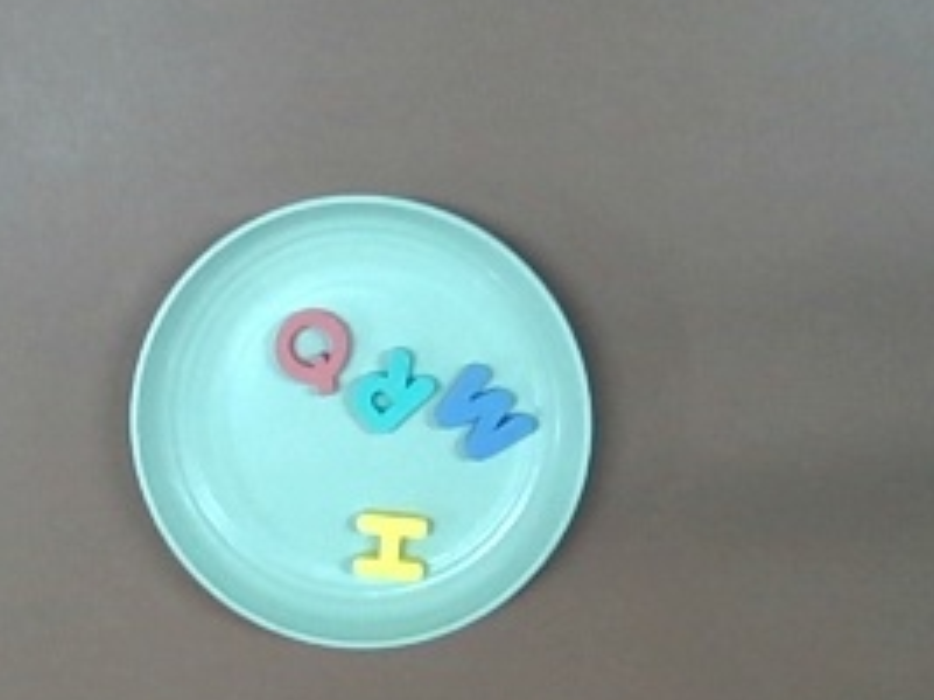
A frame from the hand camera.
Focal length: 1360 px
Operator: If a crop mistakenly cut the part of the pale green plate at (257, 467) out of the photo, which half was kept, right or left?
(A) left
(B) right
Robot: (B)
Operator: Taking max over x of the image's centre point and the pale green plate at (257, 467), which would be picked, the object or the centre?
(A) the centre
(B) the object
Robot: (A)
